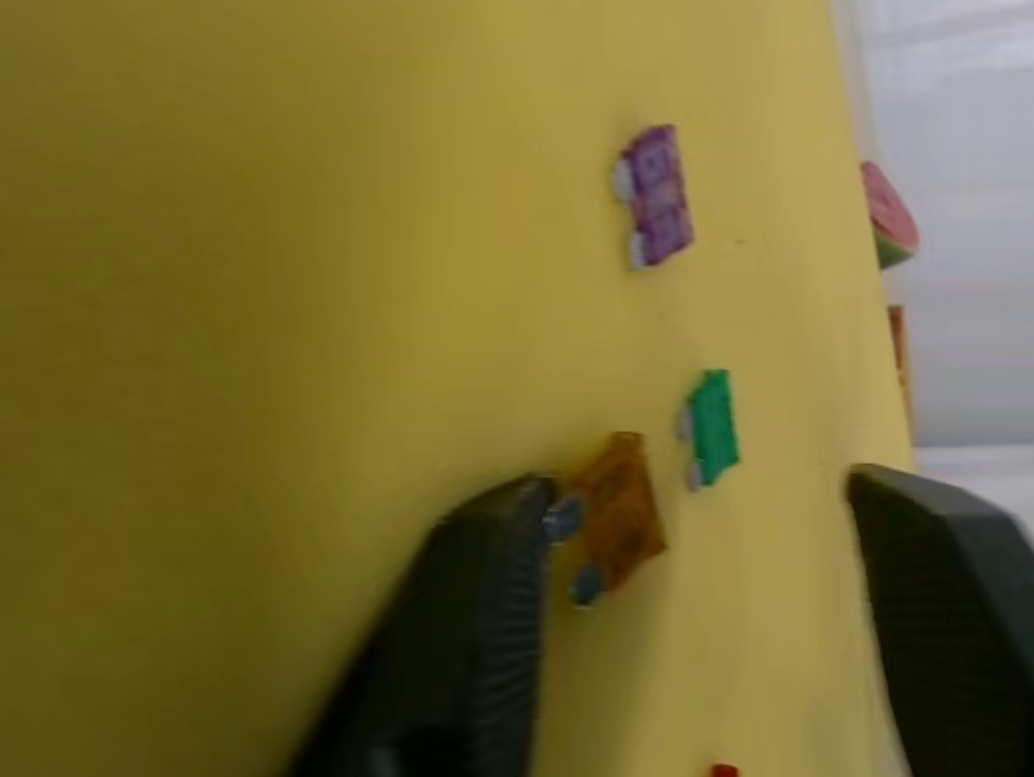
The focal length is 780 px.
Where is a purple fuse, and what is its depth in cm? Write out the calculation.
Location: (647, 172)
Endpoints: (640, 135), (661, 261)
Size in the image = √((661 − 640)² + (261 − 135)²) = 128 px
Real size ≈ 1.8 cm
Depth = focal length × real size ÷ size in the image = 780 × 1.8 ÷ 128 = 11.0 cm
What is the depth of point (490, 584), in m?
0.065
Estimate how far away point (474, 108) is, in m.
0.084
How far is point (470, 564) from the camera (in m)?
0.067
